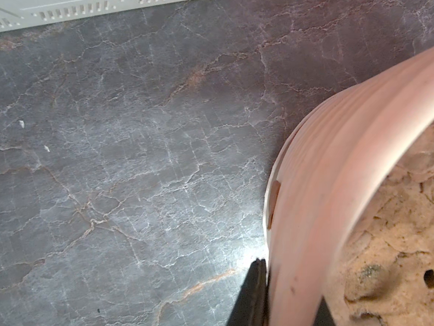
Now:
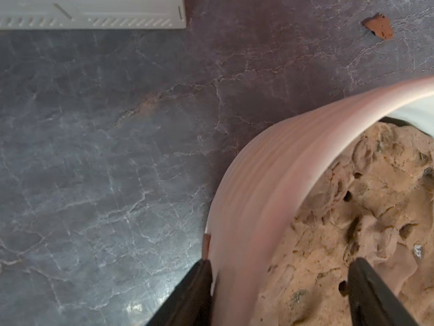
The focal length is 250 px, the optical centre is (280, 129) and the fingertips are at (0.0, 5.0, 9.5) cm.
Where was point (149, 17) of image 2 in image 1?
out of view
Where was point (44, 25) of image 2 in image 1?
[101, 9]
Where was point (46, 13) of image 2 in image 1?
out of view
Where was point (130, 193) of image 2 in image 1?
[186, 165]
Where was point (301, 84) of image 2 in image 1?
[358, 40]
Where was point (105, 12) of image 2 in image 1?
out of view
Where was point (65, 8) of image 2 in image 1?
out of view
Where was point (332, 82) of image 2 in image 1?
[397, 33]
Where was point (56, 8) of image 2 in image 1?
out of view
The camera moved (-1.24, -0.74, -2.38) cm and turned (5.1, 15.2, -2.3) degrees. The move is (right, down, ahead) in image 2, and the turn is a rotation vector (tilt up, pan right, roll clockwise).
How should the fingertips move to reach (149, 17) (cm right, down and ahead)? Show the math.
Same point in image 1: out of view, so can't triangulate
Depth ~ 20.4 cm
Right of the camera ~ -10.7 cm
Down from the camera ~ -8.5 cm
Offset = (right, down, depth) - fingertips = (-10.7, -8.5, 20.4) - (0.0, 5.0, 9.5) = (-10.7, -13.5, 10.9) cm
Between the fingers? no
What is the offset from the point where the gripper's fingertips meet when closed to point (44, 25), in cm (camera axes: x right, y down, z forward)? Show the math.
Same point in image 1: (101, 9)
Lens distortion: small
Corrected for the turn = (101, 9) rotated by (-5.1, -15.2, 2.3) degrees = (-7, -3)
Parallax in x = -7 - 44 = -51 px
Pixels from centre = -7 - 280 = -287 px
Depth = (focal length * move right - pixels from centre * move ahead) / parallax = (250 * (-1.24) - (-287) * (-2.38)) / (-51) = (-310 - 683.06) / (-51) = -993.06 / (-51) = 19.5 cm
Right of the camera ~ -18.5 cm
Down from the camera ~ -7.7 cm
Offset = (right, down, depth) - fingertips = (-18.5, -7.7, 19.5) - (0.0, 5.0, 9.5) = (-18.5, -12.7, 10.0) cm
Between the fingers? no
